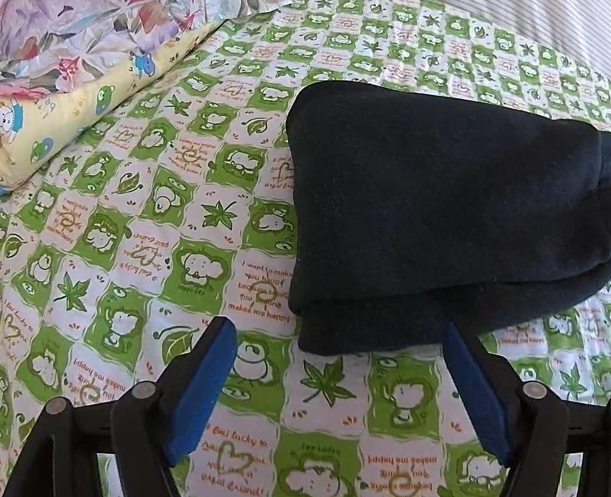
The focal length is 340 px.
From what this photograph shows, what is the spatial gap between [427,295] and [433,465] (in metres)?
0.089

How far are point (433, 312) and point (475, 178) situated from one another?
3.21 inches

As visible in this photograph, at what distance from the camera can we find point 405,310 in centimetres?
15.1

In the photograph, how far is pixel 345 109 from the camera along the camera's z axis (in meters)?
0.191

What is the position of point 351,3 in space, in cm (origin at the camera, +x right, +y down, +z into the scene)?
(5.9, -35.9, 39.8)

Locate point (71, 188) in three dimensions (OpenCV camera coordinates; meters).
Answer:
(-0.193, -0.045, 0.225)

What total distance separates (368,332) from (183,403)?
95 mm

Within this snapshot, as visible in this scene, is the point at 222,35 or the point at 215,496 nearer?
the point at 215,496

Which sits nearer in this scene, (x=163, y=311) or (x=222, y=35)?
(x=163, y=311)

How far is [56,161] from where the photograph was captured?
0.793 feet

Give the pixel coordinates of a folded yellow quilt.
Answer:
[51,121]

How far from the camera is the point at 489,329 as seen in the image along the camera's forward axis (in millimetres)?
160

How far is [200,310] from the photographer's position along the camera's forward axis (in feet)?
0.597

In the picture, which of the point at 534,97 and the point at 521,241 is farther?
the point at 534,97

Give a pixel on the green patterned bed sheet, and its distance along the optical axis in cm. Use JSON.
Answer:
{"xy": [127, 258], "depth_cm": 19.6}

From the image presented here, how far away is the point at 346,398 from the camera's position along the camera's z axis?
15.6cm

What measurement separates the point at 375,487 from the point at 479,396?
92 millimetres

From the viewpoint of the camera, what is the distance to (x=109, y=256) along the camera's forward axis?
0.644 ft

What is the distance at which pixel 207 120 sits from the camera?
0.277m

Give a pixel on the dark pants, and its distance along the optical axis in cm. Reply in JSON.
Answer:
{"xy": [450, 215], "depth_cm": 16.6}
